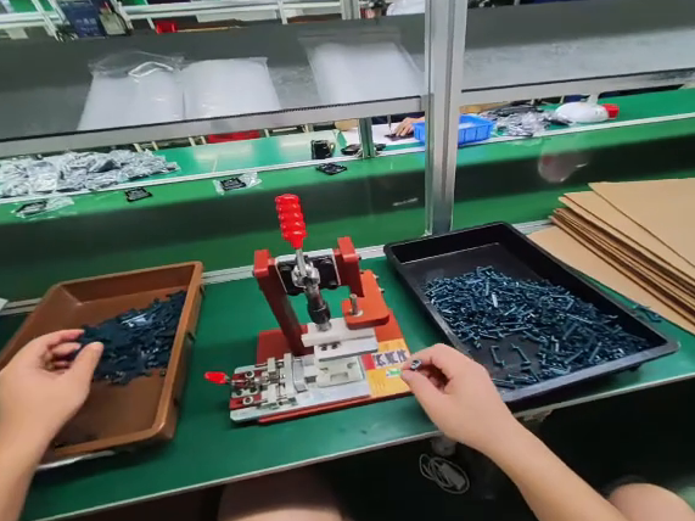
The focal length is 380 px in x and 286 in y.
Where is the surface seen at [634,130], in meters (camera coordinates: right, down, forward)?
(1.128, -0.675, 1.373)

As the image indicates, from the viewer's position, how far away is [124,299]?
72.0 cm

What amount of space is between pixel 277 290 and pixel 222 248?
0.92 meters

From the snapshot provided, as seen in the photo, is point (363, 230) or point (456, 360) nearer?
point (456, 360)

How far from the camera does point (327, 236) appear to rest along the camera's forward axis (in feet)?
4.38

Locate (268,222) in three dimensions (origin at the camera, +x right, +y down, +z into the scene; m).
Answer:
(-0.244, -0.165, 1.211)

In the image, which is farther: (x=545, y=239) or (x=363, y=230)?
(x=363, y=230)

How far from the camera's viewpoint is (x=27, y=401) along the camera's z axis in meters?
0.38

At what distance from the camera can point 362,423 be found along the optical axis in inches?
18.50

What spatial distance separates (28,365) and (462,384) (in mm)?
427

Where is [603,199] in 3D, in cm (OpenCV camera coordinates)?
(50.7, -16.2, 71.1)

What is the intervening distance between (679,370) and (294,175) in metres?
1.07

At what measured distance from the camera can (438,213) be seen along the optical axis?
27.18 inches

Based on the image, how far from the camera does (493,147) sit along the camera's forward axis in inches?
64.49

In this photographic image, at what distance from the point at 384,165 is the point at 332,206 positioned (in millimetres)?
256

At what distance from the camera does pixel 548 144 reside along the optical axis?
1693 millimetres

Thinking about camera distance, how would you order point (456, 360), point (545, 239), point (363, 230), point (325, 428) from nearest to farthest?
point (456, 360) → point (325, 428) → point (545, 239) → point (363, 230)

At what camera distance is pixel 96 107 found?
0.55 metres

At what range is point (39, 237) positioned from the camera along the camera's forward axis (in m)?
1.16

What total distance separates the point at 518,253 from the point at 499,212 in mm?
306

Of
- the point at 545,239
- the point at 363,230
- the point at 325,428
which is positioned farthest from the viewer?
the point at 363,230

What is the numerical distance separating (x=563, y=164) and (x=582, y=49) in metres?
1.11

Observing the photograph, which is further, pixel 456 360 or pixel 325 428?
pixel 325 428
